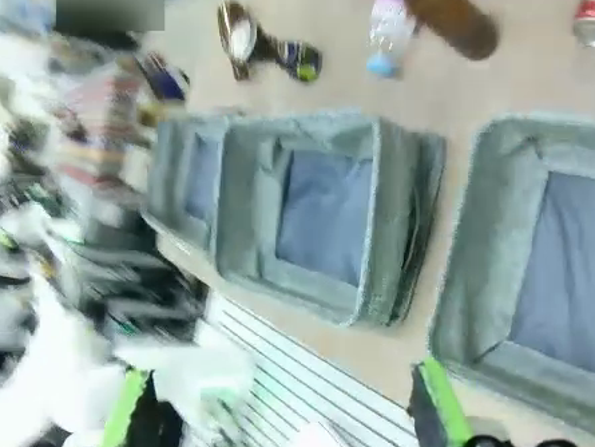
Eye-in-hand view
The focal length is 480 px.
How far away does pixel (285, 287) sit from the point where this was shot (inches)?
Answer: around 26 inches
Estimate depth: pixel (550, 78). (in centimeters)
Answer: around 42 centimeters
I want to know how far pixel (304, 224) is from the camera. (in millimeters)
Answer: around 668 millimeters
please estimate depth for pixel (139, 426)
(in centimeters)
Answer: around 12 centimeters
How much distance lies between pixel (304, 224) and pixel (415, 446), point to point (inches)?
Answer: around 14 inches
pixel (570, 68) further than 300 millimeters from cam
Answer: yes
